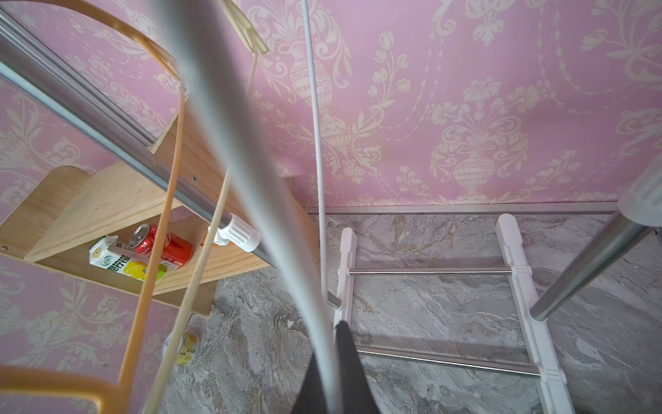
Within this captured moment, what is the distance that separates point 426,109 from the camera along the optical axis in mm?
426

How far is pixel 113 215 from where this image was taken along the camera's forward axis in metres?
0.37

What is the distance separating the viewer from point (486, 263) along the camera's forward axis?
0.51 meters

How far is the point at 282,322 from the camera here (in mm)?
625

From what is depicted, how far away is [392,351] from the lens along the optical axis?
47.7 centimetres

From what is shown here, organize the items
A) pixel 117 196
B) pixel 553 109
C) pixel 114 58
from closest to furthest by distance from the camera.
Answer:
pixel 553 109 < pixel 117 196 < pixel 114 58

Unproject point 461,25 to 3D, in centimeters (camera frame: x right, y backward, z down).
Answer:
(17.6, -31.4, -22.4)

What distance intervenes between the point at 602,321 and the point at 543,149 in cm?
29.2

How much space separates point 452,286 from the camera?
51.1cm

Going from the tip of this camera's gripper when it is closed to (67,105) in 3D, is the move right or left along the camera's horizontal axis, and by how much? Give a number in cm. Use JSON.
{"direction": "left", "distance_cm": 18.1}

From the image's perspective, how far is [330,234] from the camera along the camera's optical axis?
28.27 inches

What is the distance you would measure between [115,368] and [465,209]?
1.04 meters

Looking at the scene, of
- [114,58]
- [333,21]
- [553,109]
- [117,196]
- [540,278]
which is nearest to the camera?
[333,21]

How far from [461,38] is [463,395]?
21.50 inches

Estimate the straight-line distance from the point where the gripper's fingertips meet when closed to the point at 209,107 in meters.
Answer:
0.09

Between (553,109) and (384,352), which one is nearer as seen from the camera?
(553,109)

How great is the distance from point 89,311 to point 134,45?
0.63m

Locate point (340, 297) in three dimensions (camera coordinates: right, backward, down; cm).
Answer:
(2.2, -55.1, 21.0)

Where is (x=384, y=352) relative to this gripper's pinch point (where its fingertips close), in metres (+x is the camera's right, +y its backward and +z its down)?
(0.109, -0.386, 0.238)

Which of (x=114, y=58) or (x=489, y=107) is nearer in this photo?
(x=489, y=107)

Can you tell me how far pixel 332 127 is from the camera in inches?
20.30

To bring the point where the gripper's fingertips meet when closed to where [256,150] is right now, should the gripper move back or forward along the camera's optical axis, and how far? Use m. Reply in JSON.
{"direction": "back", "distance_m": 0.048}

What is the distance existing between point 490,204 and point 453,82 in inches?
13.18

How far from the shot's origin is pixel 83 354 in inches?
23.46

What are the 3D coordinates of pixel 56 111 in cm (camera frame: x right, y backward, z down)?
(-18.8, -15.9, -5.8)

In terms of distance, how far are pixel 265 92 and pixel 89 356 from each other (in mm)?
778

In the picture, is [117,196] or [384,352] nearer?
[117,196]
